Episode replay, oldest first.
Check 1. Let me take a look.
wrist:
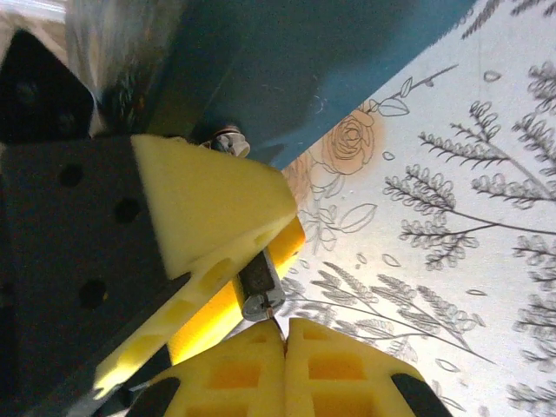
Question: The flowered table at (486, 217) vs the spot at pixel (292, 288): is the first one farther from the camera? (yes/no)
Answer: No

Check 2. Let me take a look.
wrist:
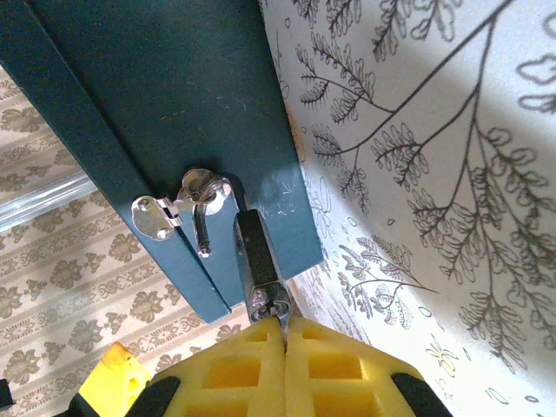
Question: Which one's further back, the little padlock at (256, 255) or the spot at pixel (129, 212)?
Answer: The spot at pixel (129, 212)

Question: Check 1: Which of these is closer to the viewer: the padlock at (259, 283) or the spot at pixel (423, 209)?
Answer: The padlock at (259, 283)

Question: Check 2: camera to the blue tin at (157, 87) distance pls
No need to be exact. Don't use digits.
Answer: Eleven centimetres

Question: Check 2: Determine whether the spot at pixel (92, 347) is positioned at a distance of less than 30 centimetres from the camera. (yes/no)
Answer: No

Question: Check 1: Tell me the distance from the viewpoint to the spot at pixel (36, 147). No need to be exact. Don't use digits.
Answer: Eight centimetres

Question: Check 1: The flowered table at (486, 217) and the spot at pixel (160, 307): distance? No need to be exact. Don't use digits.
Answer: Nine centimetres

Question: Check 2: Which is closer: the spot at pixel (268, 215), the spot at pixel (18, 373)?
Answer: The spot at pixel (268, 215)

